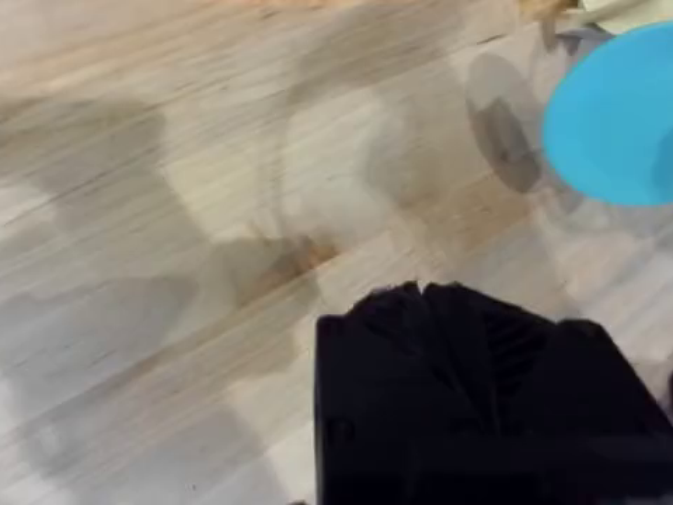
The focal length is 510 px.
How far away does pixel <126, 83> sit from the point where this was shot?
252 millimeters
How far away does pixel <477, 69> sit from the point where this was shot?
375 millimeters
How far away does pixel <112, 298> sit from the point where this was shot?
259 millimeters
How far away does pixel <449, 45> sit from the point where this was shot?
359 millimeters
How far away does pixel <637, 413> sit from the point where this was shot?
122 millimeters
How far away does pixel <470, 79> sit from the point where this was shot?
372 millimeters
